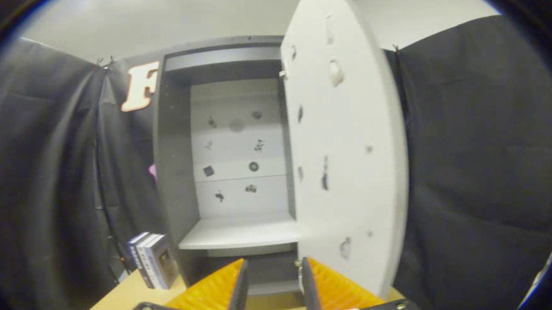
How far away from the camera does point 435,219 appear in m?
0.774

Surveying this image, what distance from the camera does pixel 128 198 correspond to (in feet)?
2.579

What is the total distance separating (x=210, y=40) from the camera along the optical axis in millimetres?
870

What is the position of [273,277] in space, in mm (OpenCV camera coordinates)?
(-10, 438, 548)

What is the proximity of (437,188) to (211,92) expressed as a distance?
115.1 centimetres

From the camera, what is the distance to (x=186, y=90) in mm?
705

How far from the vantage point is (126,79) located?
0.795 meters

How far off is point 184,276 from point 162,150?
39.9 cm

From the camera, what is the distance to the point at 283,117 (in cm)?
75.8

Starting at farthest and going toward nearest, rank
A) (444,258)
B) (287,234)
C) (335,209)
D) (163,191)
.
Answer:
(444,258) > (287,234) > (163,191) > (335,209)

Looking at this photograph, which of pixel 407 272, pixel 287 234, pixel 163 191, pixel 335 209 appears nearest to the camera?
pixel 335 209

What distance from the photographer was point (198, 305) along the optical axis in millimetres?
70

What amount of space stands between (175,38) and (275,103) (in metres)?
0.745

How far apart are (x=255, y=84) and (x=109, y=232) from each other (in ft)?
3.551

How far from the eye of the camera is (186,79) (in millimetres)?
636

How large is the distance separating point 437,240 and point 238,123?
114.4 centimetres

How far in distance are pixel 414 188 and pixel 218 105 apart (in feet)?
3.490

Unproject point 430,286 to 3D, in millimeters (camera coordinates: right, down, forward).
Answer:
(869, 790, 667)

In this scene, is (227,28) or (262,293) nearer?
(262,293)

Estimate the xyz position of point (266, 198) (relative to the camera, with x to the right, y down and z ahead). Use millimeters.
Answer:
(-38, 188, 774)

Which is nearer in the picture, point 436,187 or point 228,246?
point 228,246

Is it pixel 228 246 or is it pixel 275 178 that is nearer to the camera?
pixel 228 246

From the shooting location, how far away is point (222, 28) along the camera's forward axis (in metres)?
0.958
